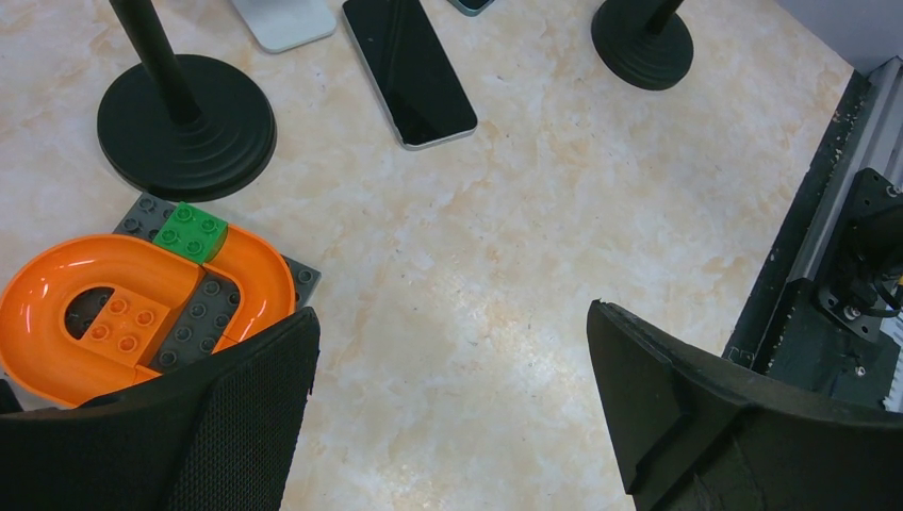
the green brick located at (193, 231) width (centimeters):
3.5
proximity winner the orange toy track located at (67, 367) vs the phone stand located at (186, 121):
orange toy track
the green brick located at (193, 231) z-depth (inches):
11.2
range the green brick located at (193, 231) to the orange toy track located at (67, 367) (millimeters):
97
